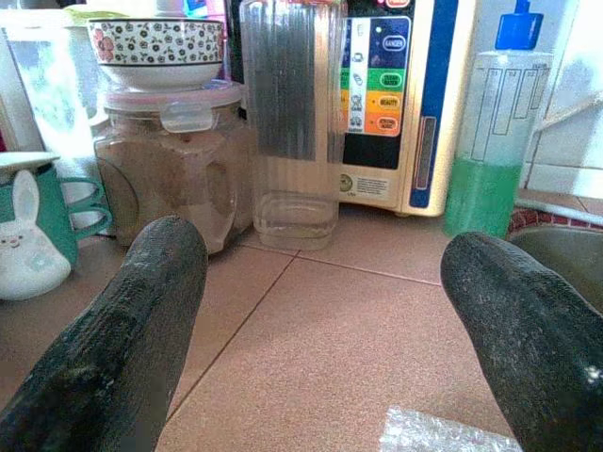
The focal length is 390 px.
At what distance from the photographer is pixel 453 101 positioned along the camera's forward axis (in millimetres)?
332

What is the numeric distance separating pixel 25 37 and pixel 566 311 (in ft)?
1.36

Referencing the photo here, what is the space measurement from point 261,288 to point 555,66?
432 mm

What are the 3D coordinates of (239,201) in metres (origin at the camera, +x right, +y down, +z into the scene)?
(-0.062, -0.023, 0.352)

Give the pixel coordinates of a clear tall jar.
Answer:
[292,113]

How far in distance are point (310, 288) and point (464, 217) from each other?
17.1cm

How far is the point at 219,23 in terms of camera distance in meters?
0.30

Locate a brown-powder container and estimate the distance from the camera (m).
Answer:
(160, 179), 0.308 m

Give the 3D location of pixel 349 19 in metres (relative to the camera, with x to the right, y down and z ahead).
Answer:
(0.037, -0.183, 0.333)

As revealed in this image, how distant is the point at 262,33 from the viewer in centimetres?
29.1

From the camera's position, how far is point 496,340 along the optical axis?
0.258 feet

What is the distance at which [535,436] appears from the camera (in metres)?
0.07

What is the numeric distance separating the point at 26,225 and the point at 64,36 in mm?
156

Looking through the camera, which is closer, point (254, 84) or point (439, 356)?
point (439, 356)

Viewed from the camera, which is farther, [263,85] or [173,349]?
[263,85]

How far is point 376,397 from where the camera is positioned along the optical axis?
0.22 metres

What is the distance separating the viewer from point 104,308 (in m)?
0.07

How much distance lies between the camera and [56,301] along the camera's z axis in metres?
0.30

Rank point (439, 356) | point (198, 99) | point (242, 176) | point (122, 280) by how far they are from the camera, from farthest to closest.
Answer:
point (242, 176) → point (198, 99) → point (439, 356) → point (122, 280)
